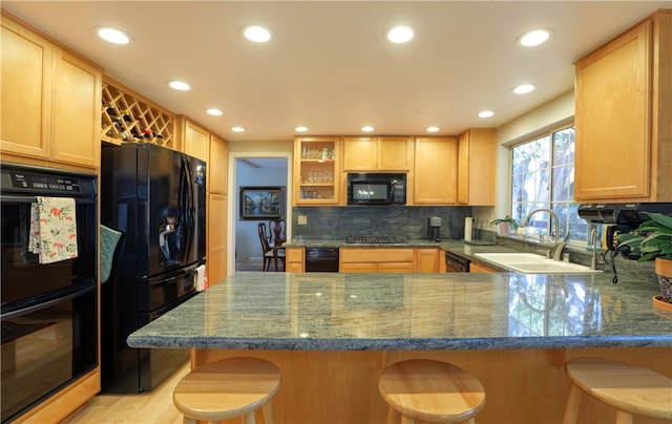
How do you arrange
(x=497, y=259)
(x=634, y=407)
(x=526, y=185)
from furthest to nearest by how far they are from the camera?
(x=526, y=185)
(x=497, y=259)
(x=634, y=407)

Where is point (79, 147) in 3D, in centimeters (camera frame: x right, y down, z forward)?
(-153, -38, 176)

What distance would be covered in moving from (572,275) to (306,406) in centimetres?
170

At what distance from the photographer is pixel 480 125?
10.6ft

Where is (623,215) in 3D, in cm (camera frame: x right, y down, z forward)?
(148, 2, 153)

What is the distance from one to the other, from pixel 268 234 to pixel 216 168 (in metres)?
3.43

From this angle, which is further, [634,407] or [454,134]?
[454,134]

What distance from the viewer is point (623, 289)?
1491 mm

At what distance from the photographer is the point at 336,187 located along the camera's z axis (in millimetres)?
3723

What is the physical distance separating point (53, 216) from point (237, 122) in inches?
76.9

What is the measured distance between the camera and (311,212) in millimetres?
4082

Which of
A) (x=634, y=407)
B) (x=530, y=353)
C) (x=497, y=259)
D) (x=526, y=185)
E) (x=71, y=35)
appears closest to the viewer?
(x=634, y=407)

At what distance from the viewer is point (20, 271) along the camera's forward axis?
1422 millimetres

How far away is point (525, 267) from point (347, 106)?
6.31 ft

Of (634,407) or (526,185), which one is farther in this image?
(526,185)

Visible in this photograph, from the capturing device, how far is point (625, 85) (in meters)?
1.48

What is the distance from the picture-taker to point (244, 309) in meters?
1.16

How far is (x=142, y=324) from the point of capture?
2033mm

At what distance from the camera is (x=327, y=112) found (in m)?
2.81

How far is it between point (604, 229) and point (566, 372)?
131cm

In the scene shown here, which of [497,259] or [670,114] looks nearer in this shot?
[670,114]

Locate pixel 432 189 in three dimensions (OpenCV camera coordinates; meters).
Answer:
(1.20, -0.28, 3.70)

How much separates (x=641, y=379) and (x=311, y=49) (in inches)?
79.1
